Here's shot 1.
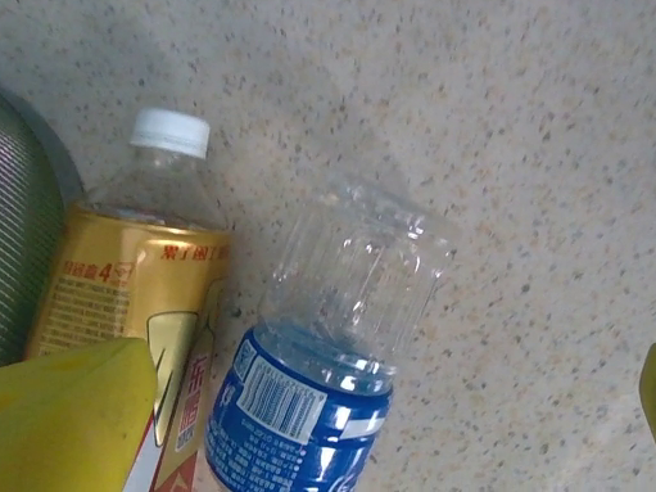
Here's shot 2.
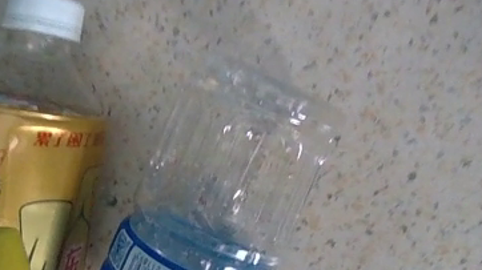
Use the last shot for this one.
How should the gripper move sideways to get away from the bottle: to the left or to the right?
right
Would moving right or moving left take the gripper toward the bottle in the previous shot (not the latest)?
left
